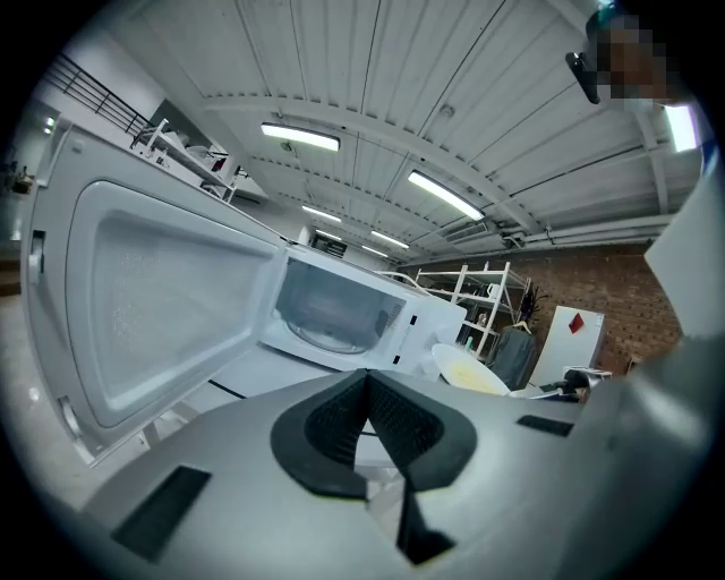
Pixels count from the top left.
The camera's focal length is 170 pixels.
In this image, which is closer: the surface at x=283, y=147 or the plate located at x=470, y=367? Answer: The plate located at x=470, y=367.
distance from camera to the microwave located at x=341, y=312? Report lengths in centimeters. Spell it out. Answer: Sixty-two centimetres.
between the surface at x=344, y=152 and the surface at x=444, y=249 which is further from camera Answer: The surface at x=444, y=249.
